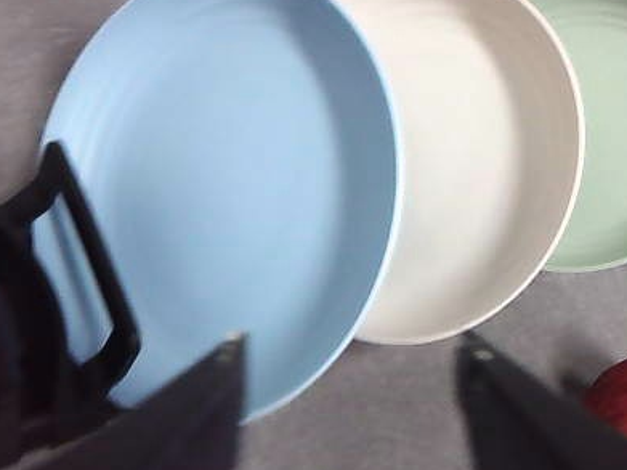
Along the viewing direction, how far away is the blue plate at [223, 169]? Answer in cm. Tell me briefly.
Somewhere near 33.9 cm.
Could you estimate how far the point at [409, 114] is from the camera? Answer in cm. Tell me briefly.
I'd estimate 40.0 cm.
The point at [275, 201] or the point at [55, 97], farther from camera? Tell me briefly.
The point at [55, 97] is further away.
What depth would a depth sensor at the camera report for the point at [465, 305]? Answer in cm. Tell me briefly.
Estimated at 35.7 cm.
